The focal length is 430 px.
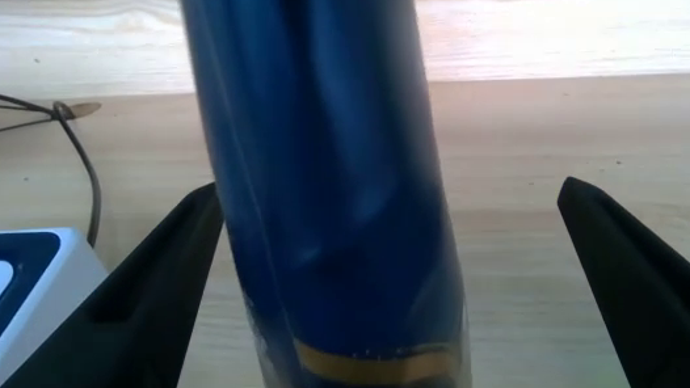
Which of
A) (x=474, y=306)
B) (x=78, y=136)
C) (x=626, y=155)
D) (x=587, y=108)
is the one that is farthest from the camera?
(x=78, y=136)

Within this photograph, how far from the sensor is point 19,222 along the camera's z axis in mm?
306

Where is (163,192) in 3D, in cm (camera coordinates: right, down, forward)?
(-13.1, -0.1, 31.8)

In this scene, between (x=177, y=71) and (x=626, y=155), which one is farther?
(x=177, y=71)

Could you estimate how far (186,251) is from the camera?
0.10 m

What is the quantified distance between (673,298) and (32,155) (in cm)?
46.3

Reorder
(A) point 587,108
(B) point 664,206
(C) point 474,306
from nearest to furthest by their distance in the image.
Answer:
(C) point 474,306
(B) point 664,206
(A) point 587,108

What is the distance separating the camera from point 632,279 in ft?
0.28

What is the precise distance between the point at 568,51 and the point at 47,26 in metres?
0.52

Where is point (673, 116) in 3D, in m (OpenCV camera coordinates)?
(0.248, -0.059, 0.317)

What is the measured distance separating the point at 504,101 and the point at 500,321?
233mm

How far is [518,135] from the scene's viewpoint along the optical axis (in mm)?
321

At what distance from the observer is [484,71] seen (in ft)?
1.34

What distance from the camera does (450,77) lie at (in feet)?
1.37

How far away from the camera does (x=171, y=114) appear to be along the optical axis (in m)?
0.43

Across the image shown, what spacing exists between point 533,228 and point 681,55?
10.54 inches

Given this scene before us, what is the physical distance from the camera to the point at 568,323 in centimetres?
18.6

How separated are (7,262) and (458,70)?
0.37 metres

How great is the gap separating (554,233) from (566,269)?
27 millimetres

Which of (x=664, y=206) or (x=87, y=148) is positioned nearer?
(x=664, y=206)

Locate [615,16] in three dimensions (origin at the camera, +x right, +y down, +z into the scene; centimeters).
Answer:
(22.8, -15.0, 36.0)

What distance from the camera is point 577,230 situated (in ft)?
0.36

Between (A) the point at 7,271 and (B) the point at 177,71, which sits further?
(B) the point at 177,71
